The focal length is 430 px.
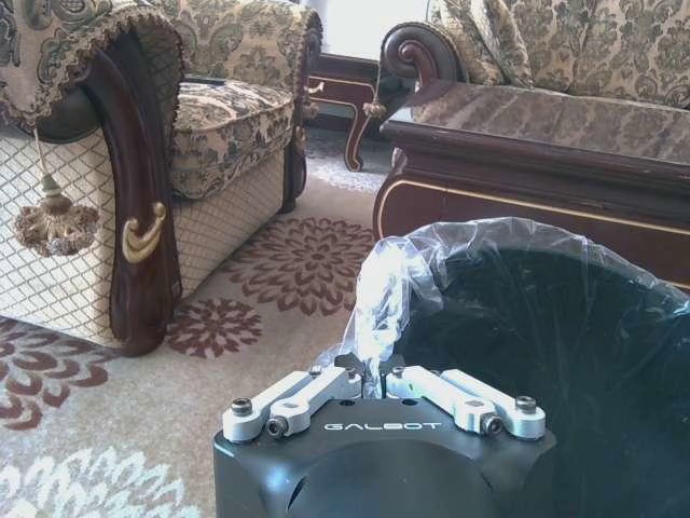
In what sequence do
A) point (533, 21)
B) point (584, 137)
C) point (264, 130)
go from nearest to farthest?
point (584, 137)
point (264, 130)
point (533, 21)

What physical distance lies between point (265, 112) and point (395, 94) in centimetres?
99.1

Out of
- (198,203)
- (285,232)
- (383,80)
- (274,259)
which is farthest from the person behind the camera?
(383,80)

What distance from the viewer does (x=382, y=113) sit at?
1.86m

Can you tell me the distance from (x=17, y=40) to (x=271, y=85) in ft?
2.79

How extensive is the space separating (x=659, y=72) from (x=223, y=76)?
6.431 feet

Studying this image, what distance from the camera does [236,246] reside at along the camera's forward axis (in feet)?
3.94

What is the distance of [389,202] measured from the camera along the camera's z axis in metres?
0.77

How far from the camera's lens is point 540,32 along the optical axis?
1.99 meters

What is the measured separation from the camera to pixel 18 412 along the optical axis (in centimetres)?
72.9

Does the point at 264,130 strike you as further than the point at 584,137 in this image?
Yes

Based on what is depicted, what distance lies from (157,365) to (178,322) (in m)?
0.14

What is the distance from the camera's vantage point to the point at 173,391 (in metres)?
0.81

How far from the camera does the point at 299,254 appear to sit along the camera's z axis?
4.296 ft

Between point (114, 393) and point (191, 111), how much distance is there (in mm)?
567

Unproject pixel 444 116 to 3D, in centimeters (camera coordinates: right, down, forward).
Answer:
(17.6, -26.5, 74.9)

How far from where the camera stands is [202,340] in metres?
0.93

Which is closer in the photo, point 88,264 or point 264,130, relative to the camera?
point 88,264

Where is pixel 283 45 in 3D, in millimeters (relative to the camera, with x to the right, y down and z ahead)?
(-183, -647, 1243)

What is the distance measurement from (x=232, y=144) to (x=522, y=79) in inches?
53.40

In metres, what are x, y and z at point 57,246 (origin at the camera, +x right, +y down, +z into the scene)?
(-0.374, -0.025, 0.548)

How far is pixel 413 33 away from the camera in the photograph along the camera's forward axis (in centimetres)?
163.2

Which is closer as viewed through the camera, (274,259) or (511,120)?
(511,120)
